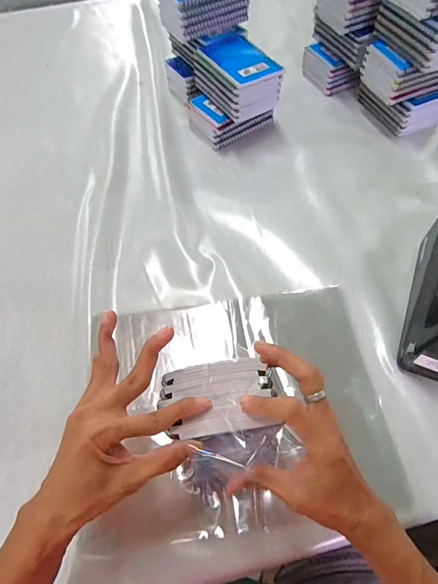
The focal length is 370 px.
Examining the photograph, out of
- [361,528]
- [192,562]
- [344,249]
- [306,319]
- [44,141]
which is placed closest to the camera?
[361,528]

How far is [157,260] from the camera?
52.3cm

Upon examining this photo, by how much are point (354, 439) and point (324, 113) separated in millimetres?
585

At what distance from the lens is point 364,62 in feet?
2.071

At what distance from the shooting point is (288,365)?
30.1cm

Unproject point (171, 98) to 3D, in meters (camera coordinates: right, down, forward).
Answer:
(-0.097, -0.391, 0.750)

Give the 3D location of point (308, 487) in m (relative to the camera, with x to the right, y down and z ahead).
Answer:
(0.066, 0.146, 0.276)

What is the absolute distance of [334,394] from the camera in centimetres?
42.8

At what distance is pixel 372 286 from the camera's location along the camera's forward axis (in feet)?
1.600

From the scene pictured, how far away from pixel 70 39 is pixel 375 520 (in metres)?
1.104

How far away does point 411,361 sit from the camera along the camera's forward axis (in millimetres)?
414

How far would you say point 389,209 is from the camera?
0.555 metres

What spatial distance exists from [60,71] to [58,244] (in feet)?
1.710

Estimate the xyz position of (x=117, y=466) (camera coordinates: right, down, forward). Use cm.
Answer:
(-7.2, 12.5, 26.5)

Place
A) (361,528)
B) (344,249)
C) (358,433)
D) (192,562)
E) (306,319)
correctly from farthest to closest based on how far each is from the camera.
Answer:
(344,249), (306,319), (358,433), (192,562), (361,528)

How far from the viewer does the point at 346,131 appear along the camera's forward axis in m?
0.669

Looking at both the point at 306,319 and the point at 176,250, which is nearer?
the point at 306,319

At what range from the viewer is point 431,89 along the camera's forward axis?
0.622 metres

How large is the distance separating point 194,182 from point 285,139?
7.46 inches

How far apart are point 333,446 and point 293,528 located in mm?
150

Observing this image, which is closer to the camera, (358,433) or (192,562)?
(192,562)

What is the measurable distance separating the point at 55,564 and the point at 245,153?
1.996 feet

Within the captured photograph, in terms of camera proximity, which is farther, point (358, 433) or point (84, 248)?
point (84, 248)
